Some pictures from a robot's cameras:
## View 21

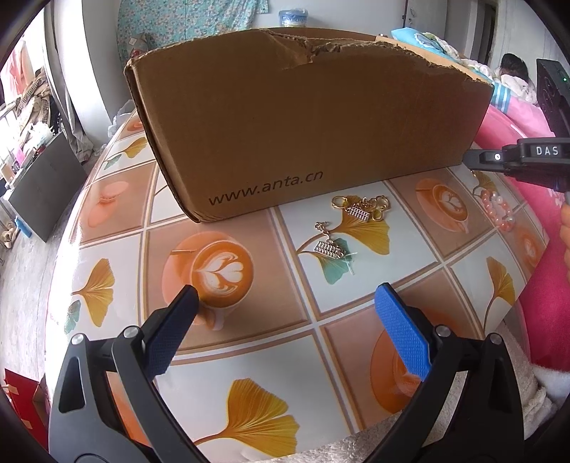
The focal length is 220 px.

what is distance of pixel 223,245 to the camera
Relative to the camera, pixel 223,245 sits at a depth of 0.139 m.
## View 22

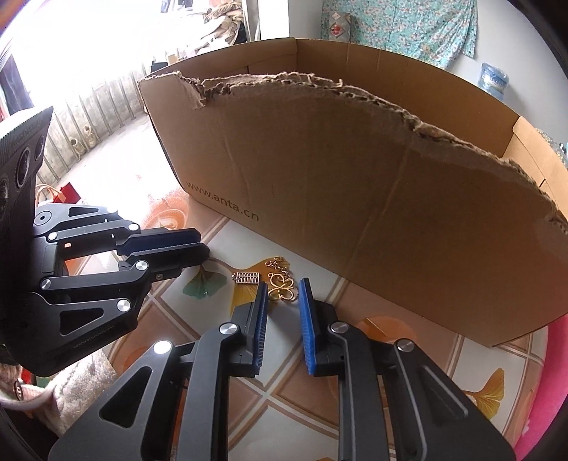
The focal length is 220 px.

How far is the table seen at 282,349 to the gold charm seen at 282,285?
A straight line from the table seen at 282,349 to the gold charm seen at 282,285 would be 0.040 m long.
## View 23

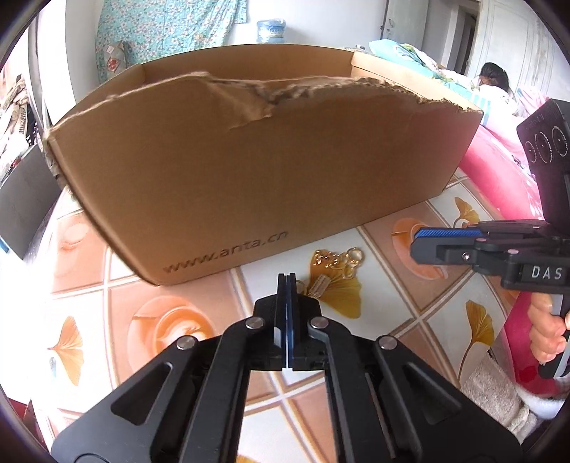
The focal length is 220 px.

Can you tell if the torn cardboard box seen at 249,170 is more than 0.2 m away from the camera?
No.
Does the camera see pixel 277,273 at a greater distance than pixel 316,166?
Yes.
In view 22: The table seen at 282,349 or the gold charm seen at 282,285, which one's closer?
Of the gold charm seen at 282,285 and the table seen at 282,349, the one in front from the camera's view is the table.
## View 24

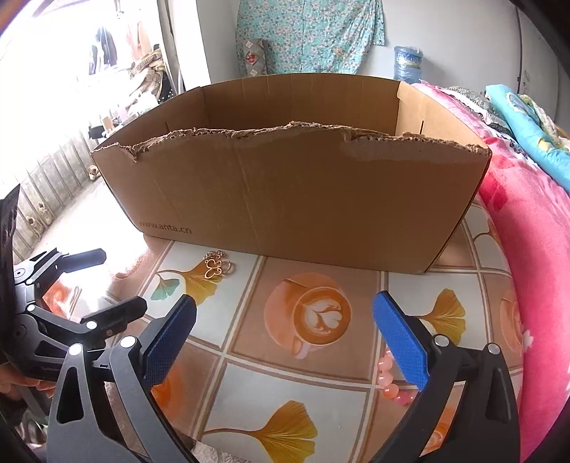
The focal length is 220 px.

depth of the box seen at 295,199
The camera's distance to the box seen at 295,199 comes out to 0.127 m.
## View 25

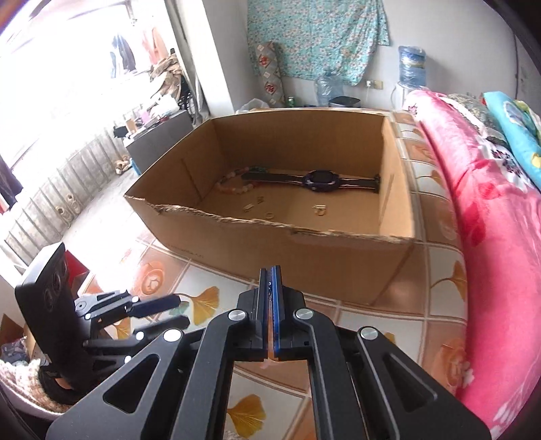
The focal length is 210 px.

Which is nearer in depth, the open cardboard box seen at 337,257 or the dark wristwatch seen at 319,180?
Out of the open cardboard box seen at 337,257 and the dark wristwatch seen at 319,180, closest to the camera is the open cardboard box.
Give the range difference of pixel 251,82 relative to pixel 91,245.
Along the optical axis, pixel 251,82 is offset behind pixel 91,245 by 0.543 m.
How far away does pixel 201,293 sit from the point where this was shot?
The range from the camera to pixel 201,293 is 0.239 m.
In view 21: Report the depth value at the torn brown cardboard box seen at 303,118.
In camera coordinates, the torn brown cardboard box seen at 303,118 has a depth of 0.105 m.
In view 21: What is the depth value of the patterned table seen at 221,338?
The camera sees the patterned table seen at 221,338 at a depth of 0.103 m.
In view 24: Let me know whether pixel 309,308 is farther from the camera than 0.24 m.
No.
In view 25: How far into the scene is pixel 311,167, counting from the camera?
Pixel 311,167 lies at roughly 0.330 m from the camera.
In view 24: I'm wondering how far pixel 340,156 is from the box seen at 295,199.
Pixel 340,156 lies at a distance from the box seen at 295,199 of about 0.039 m.
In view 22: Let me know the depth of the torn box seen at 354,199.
The torn box seen at 354,199 sits 0.083 m from the camera.
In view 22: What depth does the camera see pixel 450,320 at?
The range from the camera to pixel 450,320 is 0.100 m.
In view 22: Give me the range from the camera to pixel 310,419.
Seen from the camera, pixel 310,419 lies at a depth of 0.088 m.
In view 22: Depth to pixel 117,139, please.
Measured from the camera, pixel 117,139 is 1.459 m away.
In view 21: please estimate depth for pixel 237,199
The distance between the lens and pixel 237,199 is 0.140 m.
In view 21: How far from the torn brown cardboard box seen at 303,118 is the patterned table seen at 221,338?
A string stretched from the patterned table seen at 221,338 to the torn brown cardboard box seen at 303,118 would measure 0.125 m.
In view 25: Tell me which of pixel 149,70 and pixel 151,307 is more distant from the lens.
Between pixel 149,70 and pixel 151,307, the object deeper in the scene is pixel 149,70.
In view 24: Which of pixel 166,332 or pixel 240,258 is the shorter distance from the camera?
Comparing how far pixel 166,332 and pixel 240,258 are from the camera, the nearer is pixel 166,332.
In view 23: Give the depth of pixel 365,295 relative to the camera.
Relative to the camera, pixel 365,295 sits at a depth of 0.133 m.
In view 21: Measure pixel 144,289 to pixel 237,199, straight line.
distance from pixel 144,289 to pixel 237,199 is roughly 0.087 m
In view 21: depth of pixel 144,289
The camera sees pixel 144,289 at a depth of 0.117 m.
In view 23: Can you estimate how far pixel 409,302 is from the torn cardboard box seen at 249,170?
Straight-line distance, the torn cardboard box seen at 249,170 to pixel 409,302: 0.134 m.
